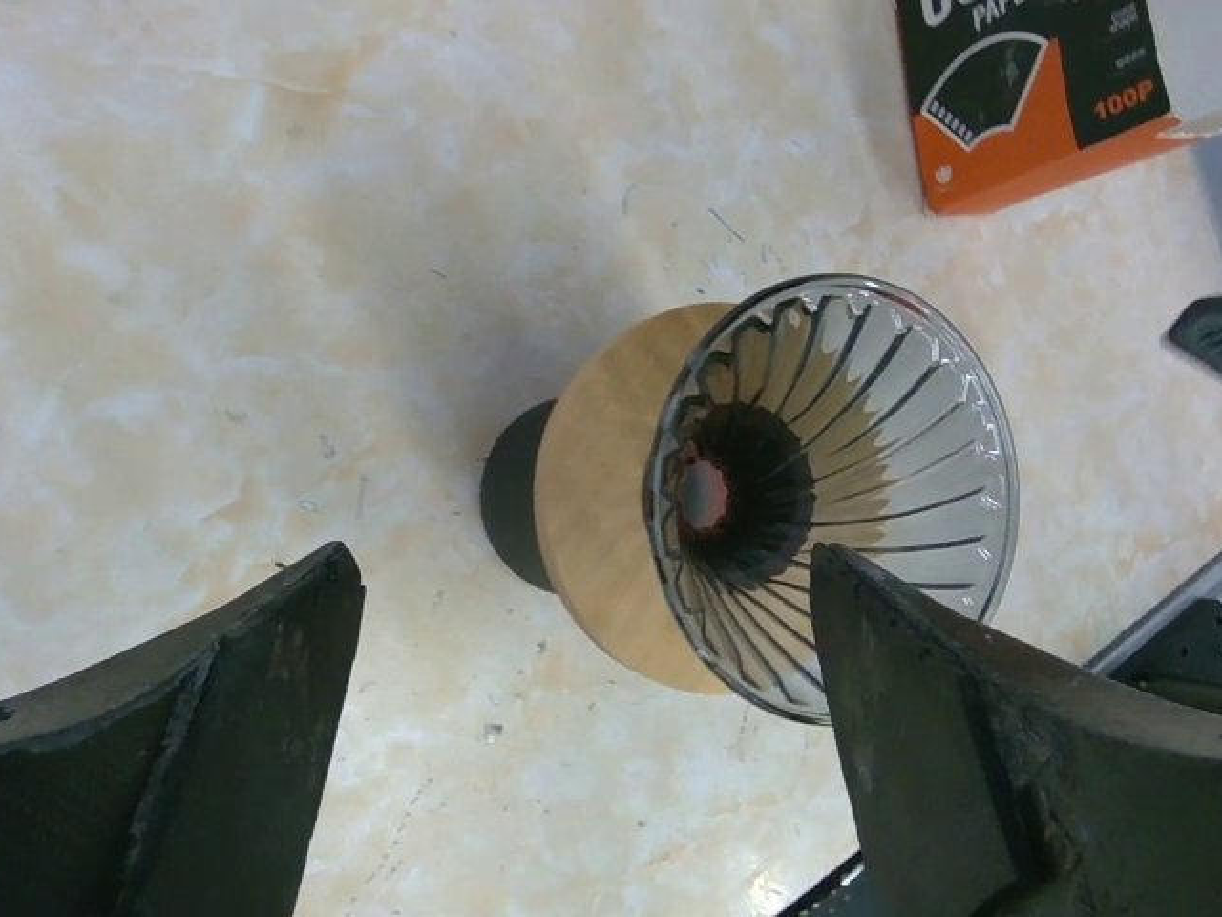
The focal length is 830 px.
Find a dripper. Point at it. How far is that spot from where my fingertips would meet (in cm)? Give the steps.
Where the fingertips would meet: at (584, 566), depth ≈ 14.9 cm
Dripper: at (579, 562), depth ≈ 23.5 cm
Ahead = object depth - fingertip depth = 23.5 - 14.9 = 8.6 cm
Right of the fingertips ≈ -0.1 cm
Down from the fingertips ≈ 1.0 cm
Total distance = √(ahead² + right² + down²) = √(8.6² + (-0.1)² + 1.0²) = 8.7 cm
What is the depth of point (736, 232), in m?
0.425
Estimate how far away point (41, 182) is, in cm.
31.2
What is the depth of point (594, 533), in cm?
23.6
